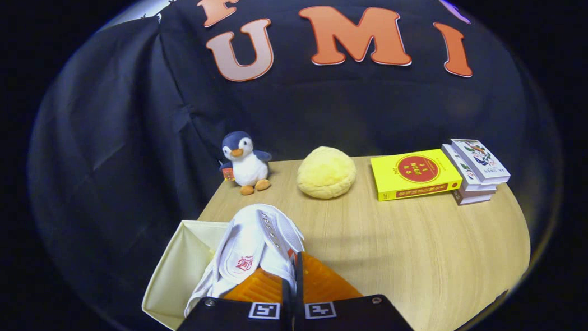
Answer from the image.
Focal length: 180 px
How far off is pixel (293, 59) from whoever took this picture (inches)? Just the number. 23.4
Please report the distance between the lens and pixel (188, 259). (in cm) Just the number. 30.9
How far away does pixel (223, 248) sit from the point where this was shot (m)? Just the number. 0.143
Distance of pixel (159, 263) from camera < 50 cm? yes
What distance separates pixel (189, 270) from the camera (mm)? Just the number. 293
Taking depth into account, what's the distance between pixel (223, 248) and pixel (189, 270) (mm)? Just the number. 288
